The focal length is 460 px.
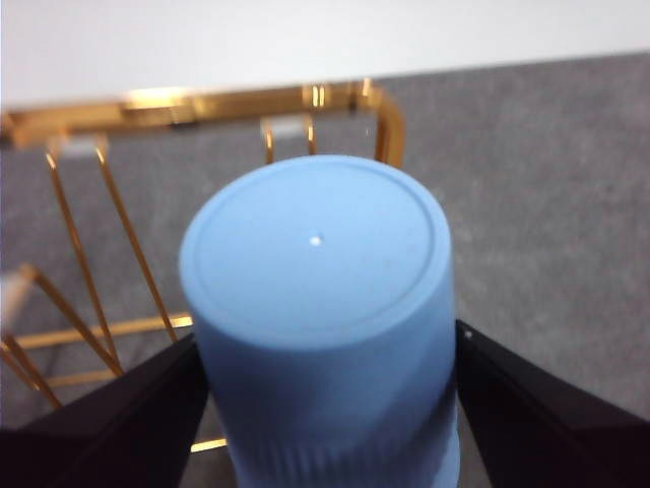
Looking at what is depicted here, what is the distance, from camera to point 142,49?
50.8 cm

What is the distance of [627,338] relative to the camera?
0.305 metres

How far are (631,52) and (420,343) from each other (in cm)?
74.8

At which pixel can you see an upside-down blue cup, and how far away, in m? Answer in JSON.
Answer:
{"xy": [320, 295], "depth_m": 0.086}

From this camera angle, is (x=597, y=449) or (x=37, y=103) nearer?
(x=597, y=449)

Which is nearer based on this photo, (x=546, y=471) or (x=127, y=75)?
(x=546, y=471)

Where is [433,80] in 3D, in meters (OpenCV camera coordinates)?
(0.135, -0.221, 0.624)

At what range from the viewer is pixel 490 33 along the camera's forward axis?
0.575 meters

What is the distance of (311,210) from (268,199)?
0.035 ft

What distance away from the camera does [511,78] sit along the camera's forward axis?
0.626 metres

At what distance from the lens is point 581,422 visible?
7.9cm

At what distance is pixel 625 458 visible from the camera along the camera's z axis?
0.215ft

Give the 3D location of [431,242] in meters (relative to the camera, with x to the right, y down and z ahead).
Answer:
(0.020, 0.000, 0.092)

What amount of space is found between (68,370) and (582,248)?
38.0cm

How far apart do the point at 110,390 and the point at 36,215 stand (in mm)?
386

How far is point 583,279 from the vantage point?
34.7 cm

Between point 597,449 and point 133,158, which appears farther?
point 133,158

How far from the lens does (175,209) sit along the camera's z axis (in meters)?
0.412
